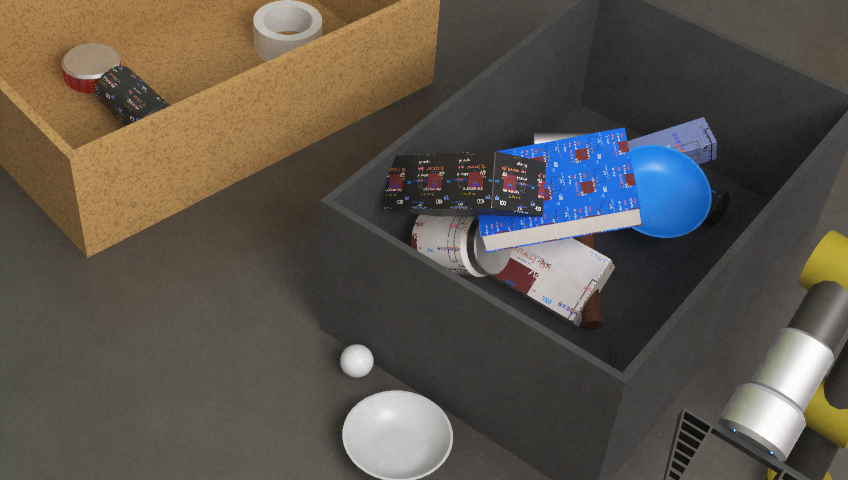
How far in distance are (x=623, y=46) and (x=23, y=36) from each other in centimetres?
87.1

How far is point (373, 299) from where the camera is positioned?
57.76 inches

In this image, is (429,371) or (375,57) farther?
(375,57)

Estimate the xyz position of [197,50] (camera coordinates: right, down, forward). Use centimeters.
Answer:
(-34.8, -29.1, 195.2)

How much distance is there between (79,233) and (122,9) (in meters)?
0.482

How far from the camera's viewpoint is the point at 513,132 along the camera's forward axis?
5.774ft

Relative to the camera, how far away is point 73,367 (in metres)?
1.512

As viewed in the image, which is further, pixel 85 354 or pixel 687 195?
pixel 687 195

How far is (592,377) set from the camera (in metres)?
1.294

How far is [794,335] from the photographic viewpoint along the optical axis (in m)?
1.062

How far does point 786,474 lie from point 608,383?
27.5cm

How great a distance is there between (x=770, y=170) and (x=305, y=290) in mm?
669

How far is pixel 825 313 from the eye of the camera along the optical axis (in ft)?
3.497

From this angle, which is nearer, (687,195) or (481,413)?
(481,413)

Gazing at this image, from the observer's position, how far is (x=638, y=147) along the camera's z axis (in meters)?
1.694

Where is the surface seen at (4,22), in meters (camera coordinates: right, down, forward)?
(-0.601, -0.312, 1.818)

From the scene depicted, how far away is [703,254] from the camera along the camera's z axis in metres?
1.709

